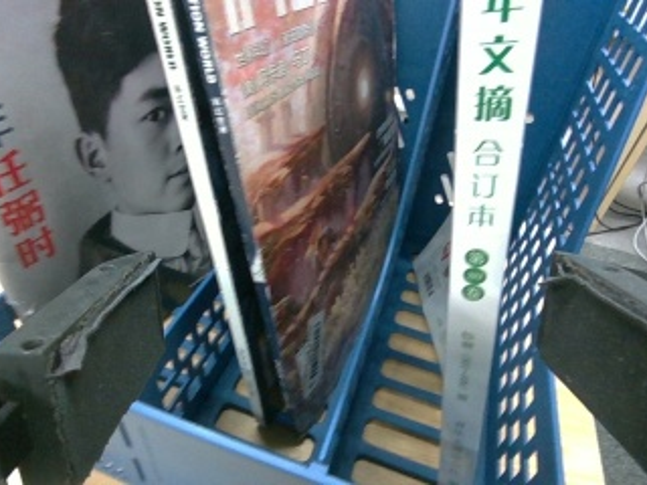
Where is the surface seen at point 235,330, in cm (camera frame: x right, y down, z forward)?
(-4.1, 4.1, 20.4)

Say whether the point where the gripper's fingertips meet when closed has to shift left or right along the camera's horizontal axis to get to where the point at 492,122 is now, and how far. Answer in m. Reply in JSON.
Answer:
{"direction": "right", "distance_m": 0.037}

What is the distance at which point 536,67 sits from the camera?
0.281 meters

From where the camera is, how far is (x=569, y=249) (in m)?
0.215

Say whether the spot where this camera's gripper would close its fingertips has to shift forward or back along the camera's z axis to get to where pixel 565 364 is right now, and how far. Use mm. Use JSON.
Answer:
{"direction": "back", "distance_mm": 28}

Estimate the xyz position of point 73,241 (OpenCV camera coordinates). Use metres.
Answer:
(-0.128, -0.001, 0.220)

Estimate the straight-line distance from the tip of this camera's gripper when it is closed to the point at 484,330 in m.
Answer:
0.069

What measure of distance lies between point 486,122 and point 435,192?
0.244 metres

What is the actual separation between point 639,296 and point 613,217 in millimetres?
1794

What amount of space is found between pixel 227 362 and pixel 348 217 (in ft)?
0.394

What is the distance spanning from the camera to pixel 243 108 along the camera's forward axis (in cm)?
14.8

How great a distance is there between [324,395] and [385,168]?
0.153m

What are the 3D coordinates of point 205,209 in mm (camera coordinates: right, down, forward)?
(-45, -13, 165)

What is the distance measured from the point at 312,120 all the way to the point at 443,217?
19.8 centimetres

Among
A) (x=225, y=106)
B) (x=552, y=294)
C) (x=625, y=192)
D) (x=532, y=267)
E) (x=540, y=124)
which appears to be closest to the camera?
(x=552, y=294)

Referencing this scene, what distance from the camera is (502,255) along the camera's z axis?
5.29 inches

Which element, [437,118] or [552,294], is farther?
[437,118]

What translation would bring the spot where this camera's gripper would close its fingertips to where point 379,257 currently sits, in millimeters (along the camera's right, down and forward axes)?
(34, 4, 209)

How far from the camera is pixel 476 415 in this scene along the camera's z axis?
180 millimetres

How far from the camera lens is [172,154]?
263mm

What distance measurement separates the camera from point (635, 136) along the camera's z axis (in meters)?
1.291

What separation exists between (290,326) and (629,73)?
195 mm

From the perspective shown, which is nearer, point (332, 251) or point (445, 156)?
point (332, 251)

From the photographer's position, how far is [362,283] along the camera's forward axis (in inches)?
11.72

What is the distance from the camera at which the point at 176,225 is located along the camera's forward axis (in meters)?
0.286

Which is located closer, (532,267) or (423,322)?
(532,267)

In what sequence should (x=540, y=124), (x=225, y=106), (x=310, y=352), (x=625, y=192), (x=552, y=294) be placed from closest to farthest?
(x=552, y=294) < (x=225, y=106) < (x=310, y=352) < (x=540, y=124) < (x=625, y=192)
